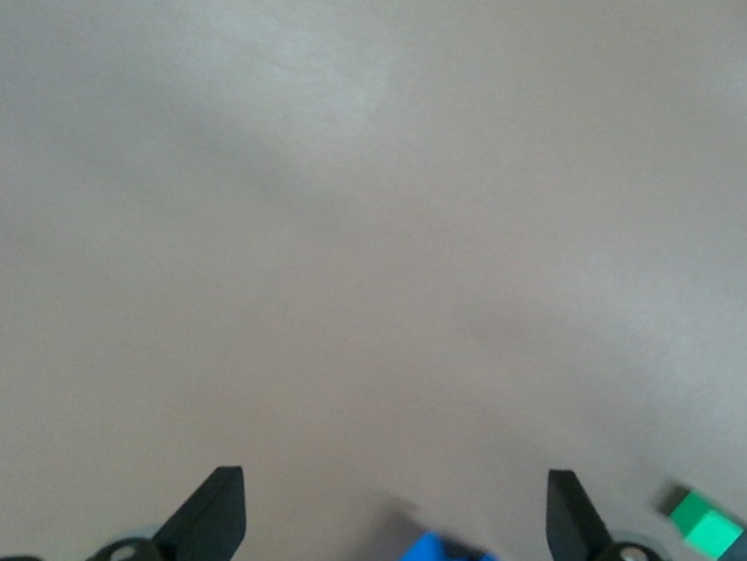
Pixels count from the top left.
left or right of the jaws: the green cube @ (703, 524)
right

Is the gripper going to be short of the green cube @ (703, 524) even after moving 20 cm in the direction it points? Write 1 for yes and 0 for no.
1

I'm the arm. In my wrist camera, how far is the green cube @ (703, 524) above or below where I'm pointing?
Moving 14.5 cm down aligns it.

